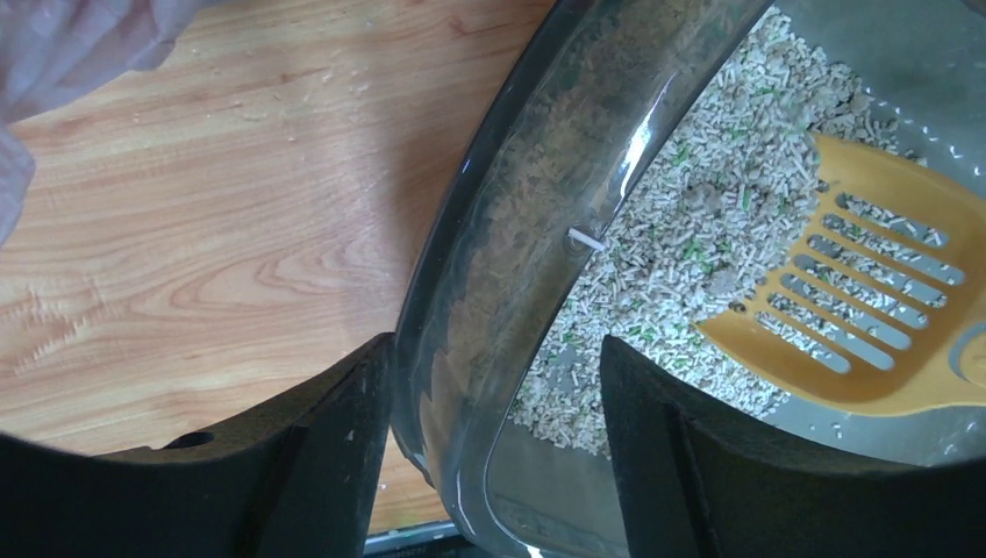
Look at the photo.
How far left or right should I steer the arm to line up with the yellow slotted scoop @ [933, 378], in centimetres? Right: 15.6cm
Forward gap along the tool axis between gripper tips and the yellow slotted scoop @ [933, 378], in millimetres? 7mm
